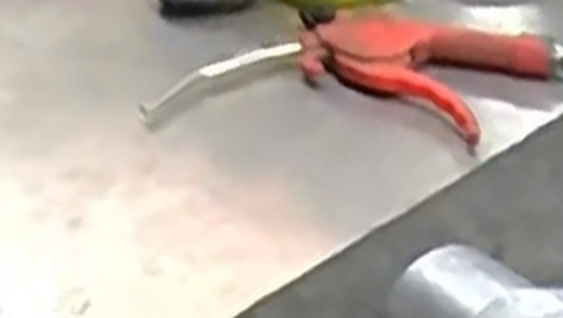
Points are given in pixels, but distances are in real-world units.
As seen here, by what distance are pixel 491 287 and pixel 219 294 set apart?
0.136 metres

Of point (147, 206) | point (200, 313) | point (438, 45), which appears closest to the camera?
point (200, 313)

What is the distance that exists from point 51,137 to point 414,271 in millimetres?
231

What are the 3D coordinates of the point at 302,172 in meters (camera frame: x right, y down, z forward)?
(0.010, 0.006, 0.621)

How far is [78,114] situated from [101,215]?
75mm

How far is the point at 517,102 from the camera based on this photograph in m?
0.668

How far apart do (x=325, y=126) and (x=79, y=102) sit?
0.127 meters

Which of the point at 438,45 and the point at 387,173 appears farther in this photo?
the point at 438,45

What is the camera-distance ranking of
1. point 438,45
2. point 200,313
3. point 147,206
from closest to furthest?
1. point 200,313
2. point 147,206
3. point 438,45

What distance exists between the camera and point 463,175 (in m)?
0.602

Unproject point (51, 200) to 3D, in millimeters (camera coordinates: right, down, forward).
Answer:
(-108, 20, 616)

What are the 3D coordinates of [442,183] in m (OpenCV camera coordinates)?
(0.076, 0.011, 0.597)

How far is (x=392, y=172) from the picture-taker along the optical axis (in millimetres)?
603

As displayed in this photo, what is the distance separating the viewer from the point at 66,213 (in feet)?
2.005

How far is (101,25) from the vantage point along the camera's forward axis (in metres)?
0.745

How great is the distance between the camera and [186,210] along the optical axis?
24.04 inches

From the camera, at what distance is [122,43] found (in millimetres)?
728

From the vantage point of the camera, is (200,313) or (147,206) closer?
(200,313)

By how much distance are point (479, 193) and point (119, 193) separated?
0.174 metres

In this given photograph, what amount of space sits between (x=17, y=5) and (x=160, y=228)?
232mm

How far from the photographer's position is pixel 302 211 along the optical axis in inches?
23.45

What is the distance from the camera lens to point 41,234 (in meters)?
0.602
